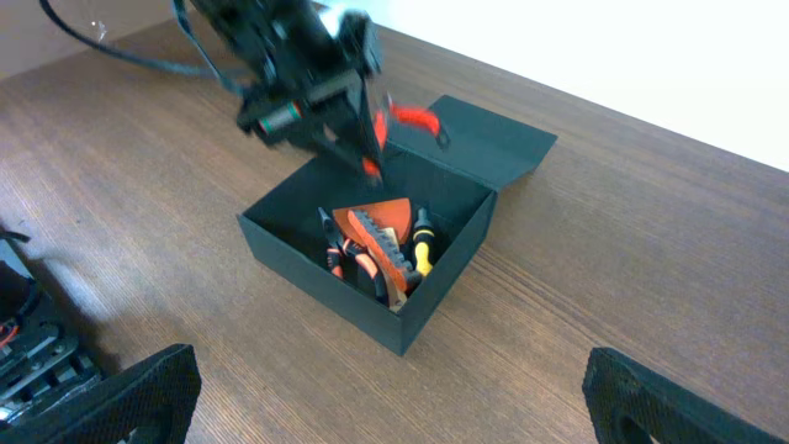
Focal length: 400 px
**Tell me the sideways offset of the yellow-and-black screwdriver relative to the end effector. Give it in metres. Return JSON. Count right as positive.**
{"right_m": 0.035}

**How far must I push the gripper forward so the fingertips line up with the yellow-and-black screwdriver in metres? Return JSON.**
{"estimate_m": 0.350}

**How far is it, along the gripper's heading, from the fingertips to the orange scraper at (390,213) in metres? Return JSON.**
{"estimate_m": 0.384}

